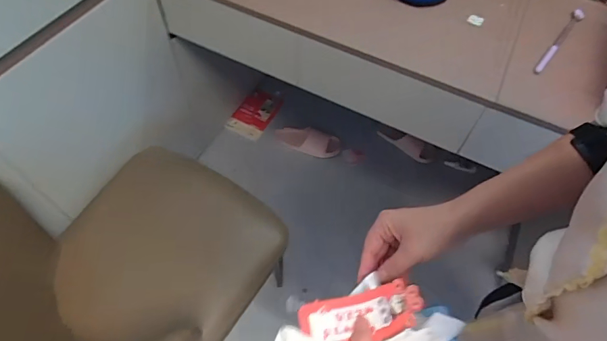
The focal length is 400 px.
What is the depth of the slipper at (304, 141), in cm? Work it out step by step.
Opposite edges: (277, 130), (340, 152)
Real span across the view ≈ 25.8 cm
Span in pixels = √((340 − 277)² + (152 − 130)²) = 67 px
Depth = focal length × real span ÷ span in pixels = 400 × 25.8 ÷ 67 = 154.0 cm
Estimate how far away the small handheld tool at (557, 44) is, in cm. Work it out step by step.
Opposite edges: (582, 9), (533, 72)
Real span across the view ≈ 15.9 cm
Span in pixels = √((582 − 533)² + (72 − 9)²) = 80 px
Depth = focal length × real span ÷ span in pixels = 400 × 15.9 ÷ 80 = 79.5 cm
